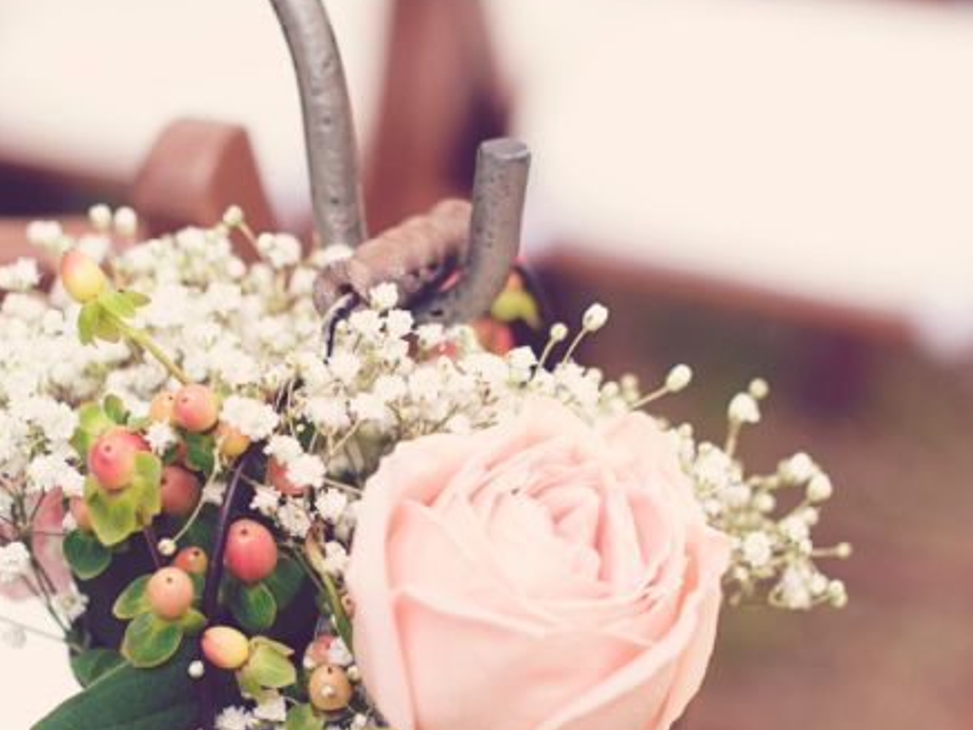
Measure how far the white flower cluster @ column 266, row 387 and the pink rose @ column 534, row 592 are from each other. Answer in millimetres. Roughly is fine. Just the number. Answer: 81
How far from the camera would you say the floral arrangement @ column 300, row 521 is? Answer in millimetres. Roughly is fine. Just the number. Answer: 700
